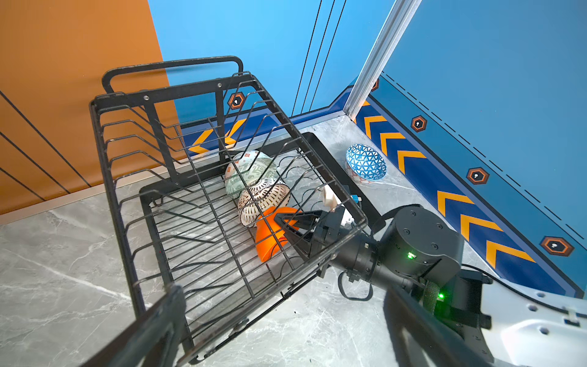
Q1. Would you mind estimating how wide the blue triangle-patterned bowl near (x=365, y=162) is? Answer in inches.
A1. 3.9 inches

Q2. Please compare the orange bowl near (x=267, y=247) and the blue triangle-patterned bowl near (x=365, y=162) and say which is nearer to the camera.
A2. the orange bowl

